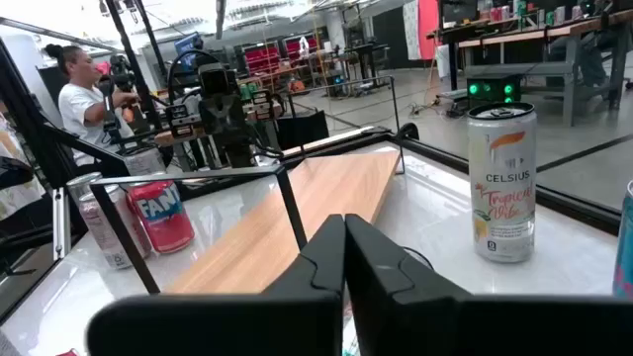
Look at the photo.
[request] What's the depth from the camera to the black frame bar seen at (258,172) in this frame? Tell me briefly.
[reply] Somewhere near 20.5 cm.
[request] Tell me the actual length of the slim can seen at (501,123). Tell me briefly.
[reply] around 16.0 cm
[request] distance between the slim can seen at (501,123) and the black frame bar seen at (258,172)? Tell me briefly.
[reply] Around 21.6 cm.
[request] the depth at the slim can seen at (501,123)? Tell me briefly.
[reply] Roughly 27.6 cm from the viewpoint.
